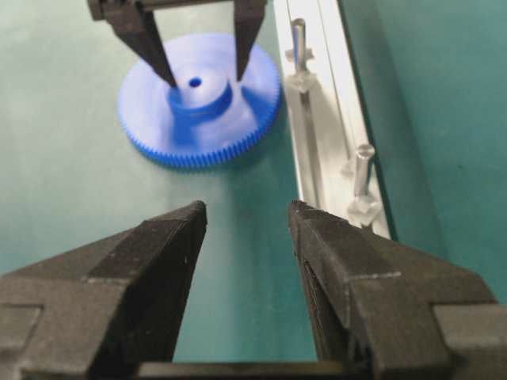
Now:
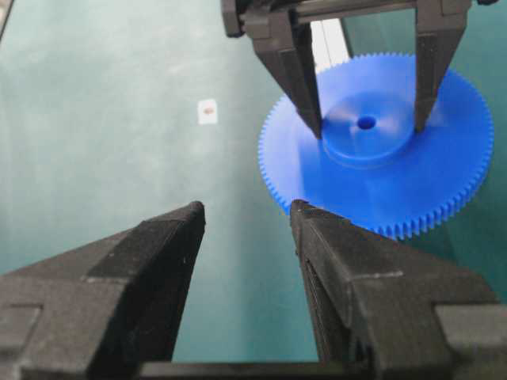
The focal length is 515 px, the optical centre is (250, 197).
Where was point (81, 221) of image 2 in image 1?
[68, 213]
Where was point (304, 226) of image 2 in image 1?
on the gripper
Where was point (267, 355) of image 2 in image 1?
[259, 356]
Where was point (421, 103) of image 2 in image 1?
moved
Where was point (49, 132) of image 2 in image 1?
[34, 117]
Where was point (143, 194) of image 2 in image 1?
[133, 186]
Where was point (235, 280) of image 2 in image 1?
[227, 278]
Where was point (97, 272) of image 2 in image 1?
on the gripper
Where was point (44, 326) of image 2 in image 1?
on the gripper
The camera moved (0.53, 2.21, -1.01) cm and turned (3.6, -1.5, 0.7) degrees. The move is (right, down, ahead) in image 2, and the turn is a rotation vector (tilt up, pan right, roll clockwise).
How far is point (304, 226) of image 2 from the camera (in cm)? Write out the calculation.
Match in image 1: it moves with the camera, so can't triangulate
Depth by eye ~ 13.8 cm
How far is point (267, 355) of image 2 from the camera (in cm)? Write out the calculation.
Match in image 1: (259, 356)
Lens distortion: small
Corrected for the turn = (259, 356) rotated by (-3.6, 1.5, -0.7) degrees = (275, 392)
Parallax in y = 392 - 355 = 37 px
Pixels from centre = 392 - 197 = 195 px
Depth = (focal length * move down - pixels from centre * move ahead) / parallax = (515 * 2.21 - 195 * (-1.01)) / 37 = (1138.15 - (-196.95)) / 37 = 1335.1 / 37 = 36.1 cm
